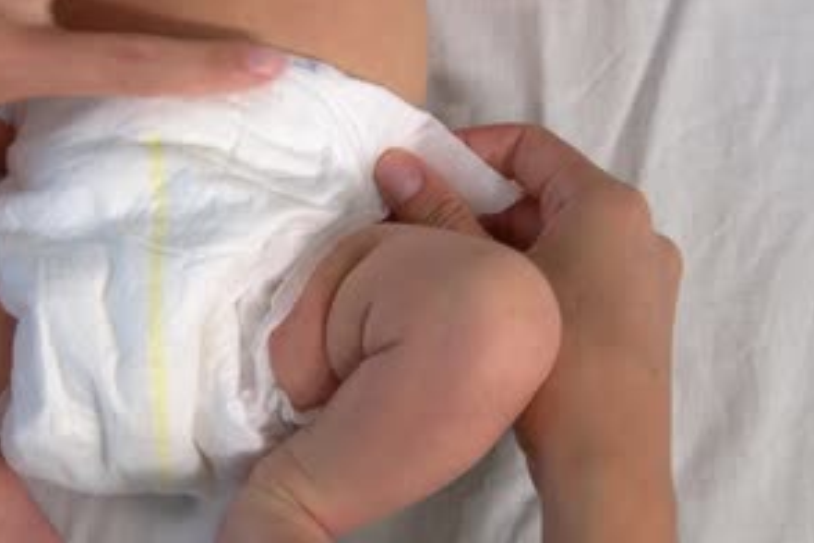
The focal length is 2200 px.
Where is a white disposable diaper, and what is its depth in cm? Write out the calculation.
Position in the image: (181, 267)
Edges: (4, 450), (358, 84)
Apparent size = sqrt((358 - 4)**2 + (450 - 84)**2) = 509 px
Real size ~ 14.5 cm
Distance = focal length * real size / apparent size = 2200 * 14.5 / 509 = 62.7 cm
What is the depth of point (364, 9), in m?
0.675
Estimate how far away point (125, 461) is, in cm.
63.2
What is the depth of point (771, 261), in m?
0.694
